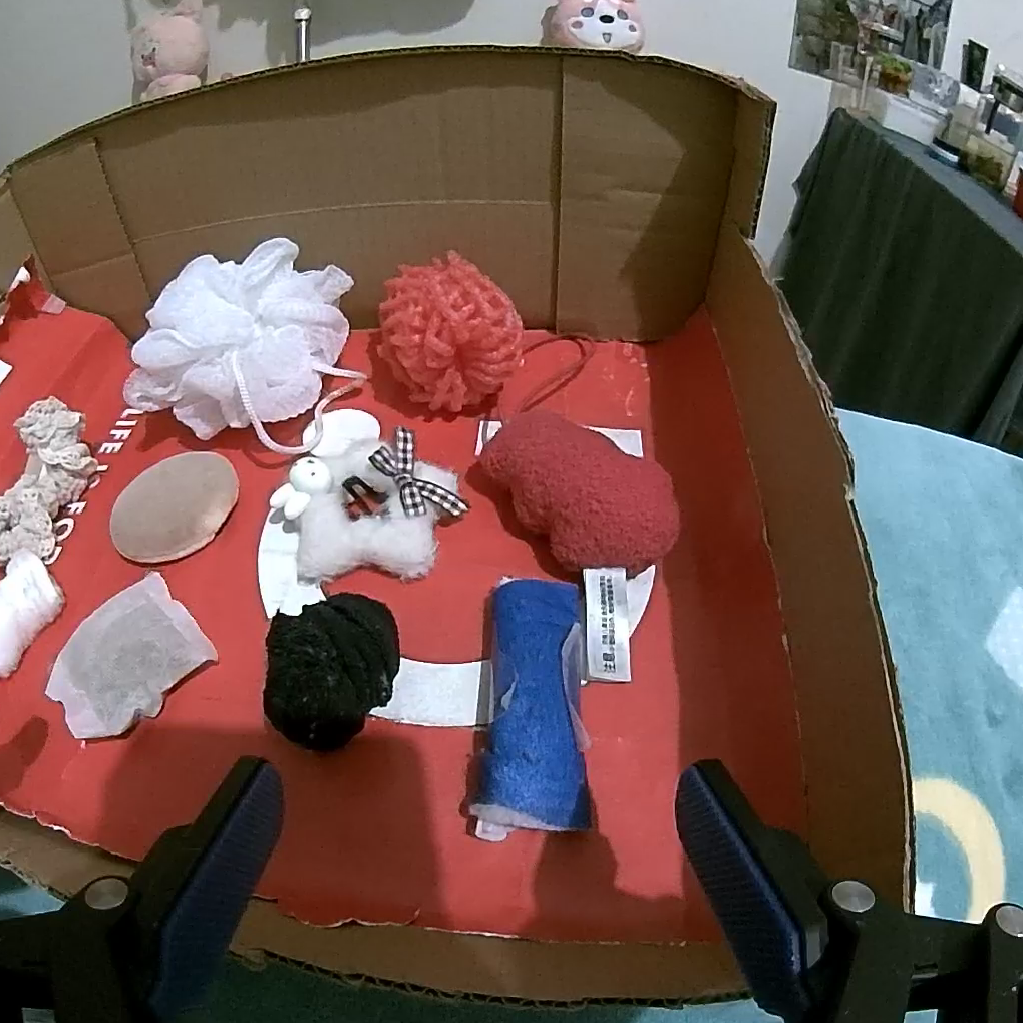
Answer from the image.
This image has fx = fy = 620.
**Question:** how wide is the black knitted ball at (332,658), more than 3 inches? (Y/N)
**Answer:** N

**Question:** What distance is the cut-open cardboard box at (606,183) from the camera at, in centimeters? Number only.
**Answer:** 20.3

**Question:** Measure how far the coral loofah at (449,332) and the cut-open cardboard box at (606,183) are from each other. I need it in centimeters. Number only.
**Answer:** 9.5

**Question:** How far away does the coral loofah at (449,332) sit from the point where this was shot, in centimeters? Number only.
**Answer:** 20.5

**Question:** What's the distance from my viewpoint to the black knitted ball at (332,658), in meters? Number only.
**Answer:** 0.155

